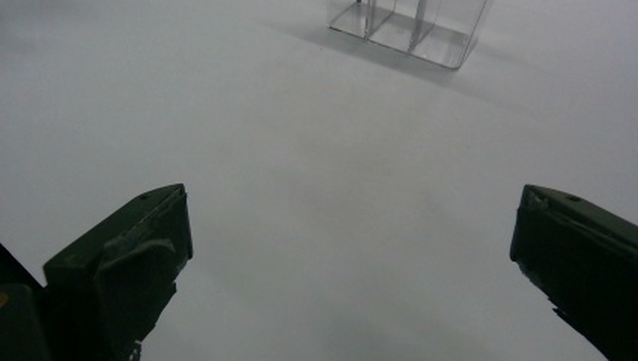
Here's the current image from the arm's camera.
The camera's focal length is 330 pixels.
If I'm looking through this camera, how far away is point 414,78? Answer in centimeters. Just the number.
25.9
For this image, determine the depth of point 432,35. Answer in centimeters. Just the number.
25.3
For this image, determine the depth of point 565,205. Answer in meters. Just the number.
0.073
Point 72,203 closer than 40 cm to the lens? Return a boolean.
true
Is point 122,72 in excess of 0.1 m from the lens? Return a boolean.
true
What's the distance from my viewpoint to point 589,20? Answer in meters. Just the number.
0.303
